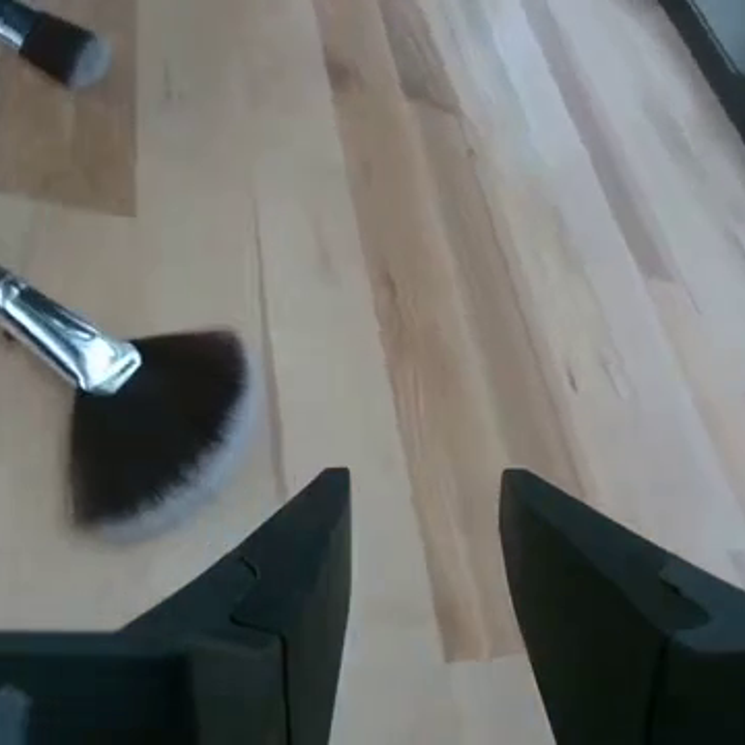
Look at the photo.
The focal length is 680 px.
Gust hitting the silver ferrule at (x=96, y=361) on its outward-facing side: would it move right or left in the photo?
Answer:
right
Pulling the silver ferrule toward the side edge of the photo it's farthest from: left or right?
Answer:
right
